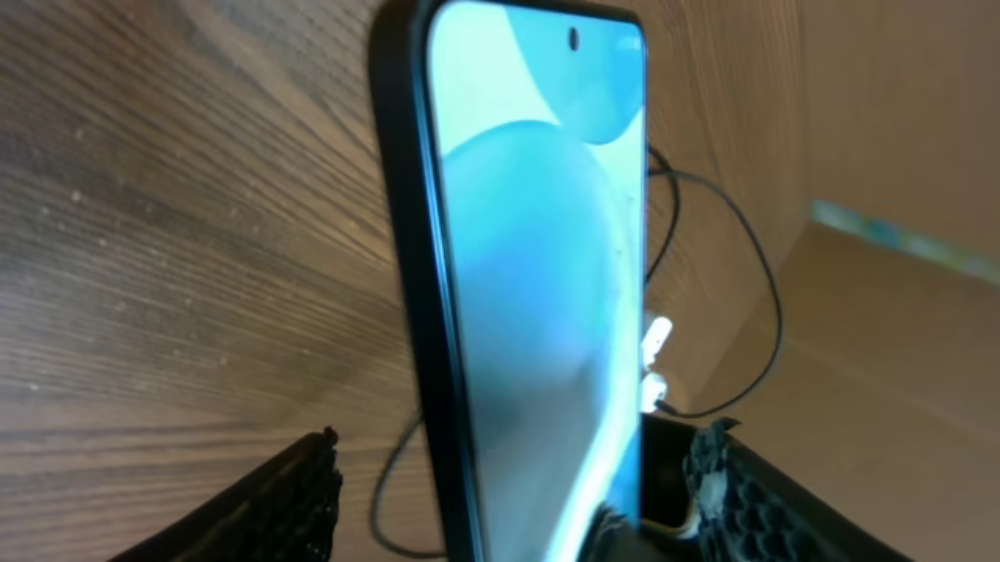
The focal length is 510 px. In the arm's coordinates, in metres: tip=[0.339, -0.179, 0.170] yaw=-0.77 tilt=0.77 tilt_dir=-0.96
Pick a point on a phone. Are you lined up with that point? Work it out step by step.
Phone: at (508, 78)
Going straight down, the gripper lands at: (496, 461)
Offset right in the image ~ 0.006 m
Offset up in the image ~ 0.067 m
Image right, in the arm's axes = (cos(yaw), sin(yaw)) = (cos(-0.77), sin(-0.77)) = (0.718, -0.696)
Image up, in the arm's axes = (-sin(yaw), cos(yaw)) = (0.696, 0.718)
Move = offset right * image right + offset up * image up = 0.006 * (0.718, -0.696) + 0.067 * (0.696, 0.718) = (0.051, 0.044) m
New position = tip + move = (0.339, -0.179) + (0.051, 0.044) = (0.390, -0.135) m
Distance to move = sqrt(0.051**2 + 0.044**2) = 0.067 m
Lined up (within 0.02 m)? 0.067 >= 0.02, so no
